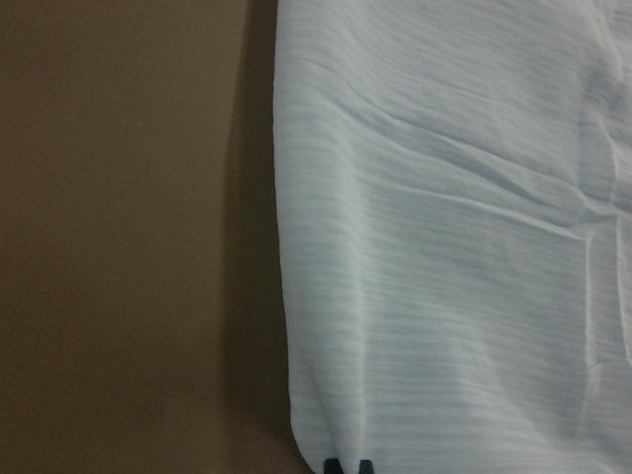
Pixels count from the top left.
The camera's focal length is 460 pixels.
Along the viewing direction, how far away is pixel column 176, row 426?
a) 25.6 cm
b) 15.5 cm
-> b
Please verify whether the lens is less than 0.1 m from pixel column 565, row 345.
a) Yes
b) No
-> b
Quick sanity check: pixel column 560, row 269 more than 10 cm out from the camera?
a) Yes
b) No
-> a
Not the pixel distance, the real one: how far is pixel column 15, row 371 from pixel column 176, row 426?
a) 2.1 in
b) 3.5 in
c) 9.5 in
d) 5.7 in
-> a
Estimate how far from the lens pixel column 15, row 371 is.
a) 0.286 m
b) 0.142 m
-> b
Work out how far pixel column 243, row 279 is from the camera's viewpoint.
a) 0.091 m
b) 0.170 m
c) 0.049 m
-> b
